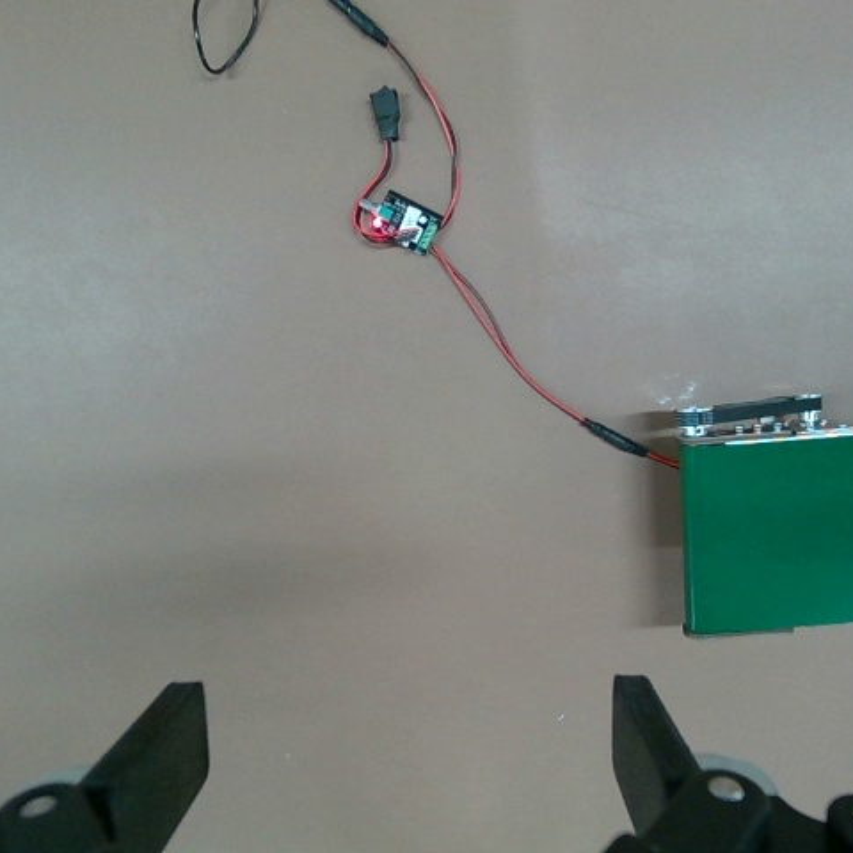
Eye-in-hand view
Width-wise, the small circuit board comes in at 4.8 centimetres.
In this image, the depth of the small circuit board is roughly 54.6 centimetres.
